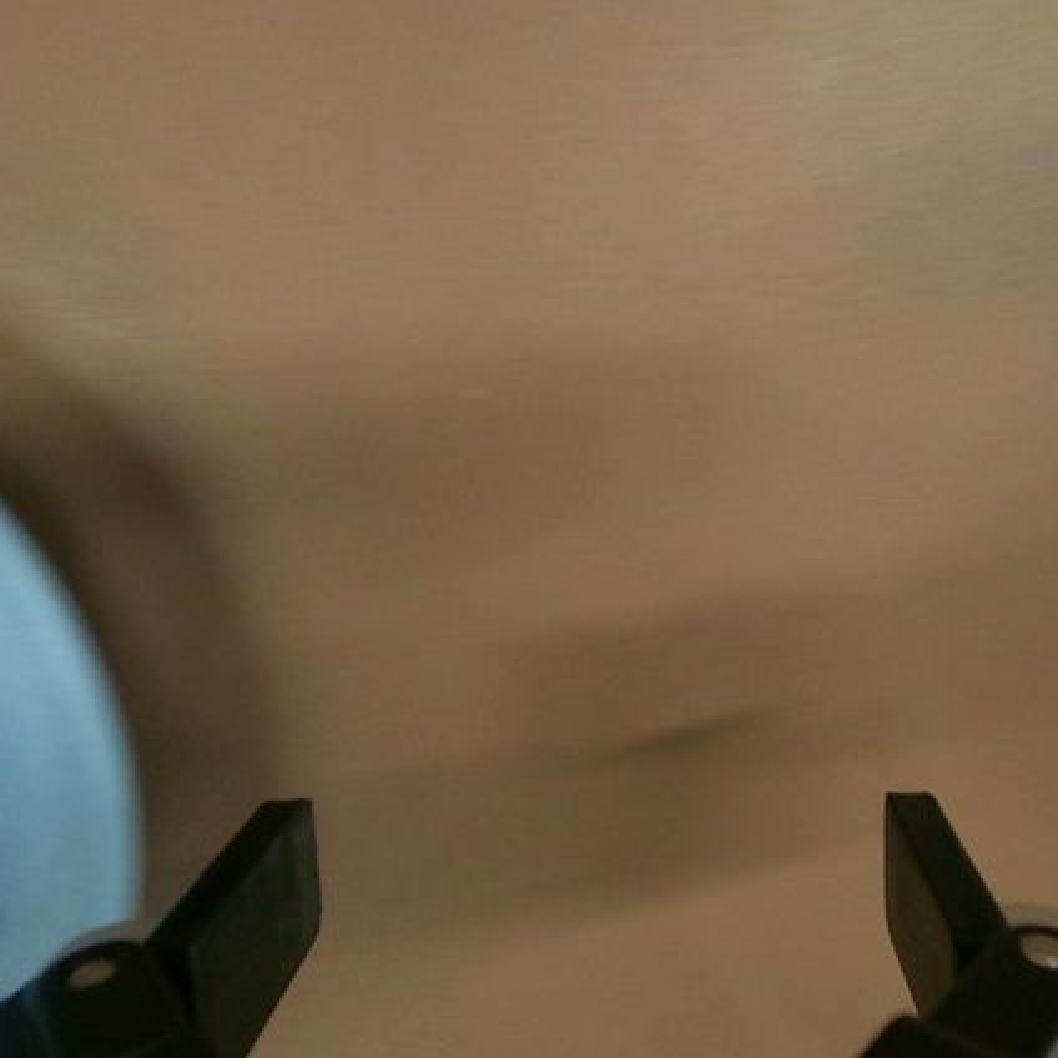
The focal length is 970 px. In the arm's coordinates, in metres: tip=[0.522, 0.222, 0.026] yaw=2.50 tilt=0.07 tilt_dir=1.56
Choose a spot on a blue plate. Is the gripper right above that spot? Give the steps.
Blue plate: pixel (1, 832)
Spot straight below the gripper: (602, 730)
Offset right in the picture ≈ -0.115 m
Offset up in the picture ≈ -0.013 m
Picture right, in the arm's axes = (cos(yaw), sin(yaw)) = (cos(2.50), sin(2.50)) = (-0.801, 0.598)
Picture up, in the arm's axes = (-sin(yaw), cos(yaw)) = (-0.598, -0.801)
Move = offset right × picture right + offset up × picture up = -0.115 × (-0.801, 0.598) + (-0.013) × (-0.598, -0.801) = (0.100, -0.058) m
Goal = tip + move = (0.522, 0.222) + (0.100, -0.058) = (0.622, 0.164) m
Length of the move = √(0.100² + (-0.058)²) = 0.116 m
Lined up (within 0.02 m)? 0.116 ≥ 0.02, so no
